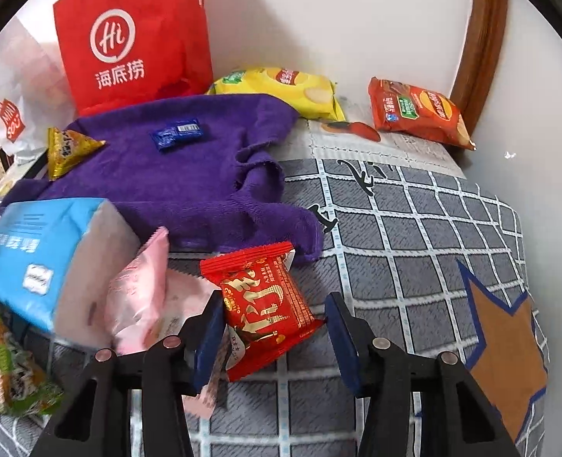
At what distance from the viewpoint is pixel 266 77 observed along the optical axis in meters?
0.284

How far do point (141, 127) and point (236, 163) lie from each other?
217 mm

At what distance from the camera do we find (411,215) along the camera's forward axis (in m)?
0.189

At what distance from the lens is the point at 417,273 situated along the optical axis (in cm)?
15.3

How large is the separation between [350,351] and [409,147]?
30.2 centimetres

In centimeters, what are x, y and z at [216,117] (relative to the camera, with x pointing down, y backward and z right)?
(-13.7, -26.4, -7.9)

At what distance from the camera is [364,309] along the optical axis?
0.135 m

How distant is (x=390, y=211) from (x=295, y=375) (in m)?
0.150

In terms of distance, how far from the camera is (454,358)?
5.7 cm

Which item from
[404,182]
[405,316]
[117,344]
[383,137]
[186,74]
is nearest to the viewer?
[117,344]

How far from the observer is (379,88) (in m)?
0.310

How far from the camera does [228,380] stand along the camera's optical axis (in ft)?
0.355

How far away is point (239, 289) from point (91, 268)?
86 mm

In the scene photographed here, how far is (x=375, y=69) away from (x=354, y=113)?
11.1 cm

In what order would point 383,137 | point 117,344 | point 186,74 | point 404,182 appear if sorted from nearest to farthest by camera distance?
point 117,344 < point 404,182 < point 186,74 < point 383,137

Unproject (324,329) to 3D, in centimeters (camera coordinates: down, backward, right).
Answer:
(5.8, -12.8, 2.5)

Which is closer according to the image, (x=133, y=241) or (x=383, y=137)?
(x=133, y=241)

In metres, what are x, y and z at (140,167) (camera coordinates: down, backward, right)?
(-0.065, -0.213, -0.146)

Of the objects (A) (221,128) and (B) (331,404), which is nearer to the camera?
(B) (331,404)

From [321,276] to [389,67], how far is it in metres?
0.399

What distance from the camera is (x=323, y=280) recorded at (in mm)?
148

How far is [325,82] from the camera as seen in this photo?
30.3cm
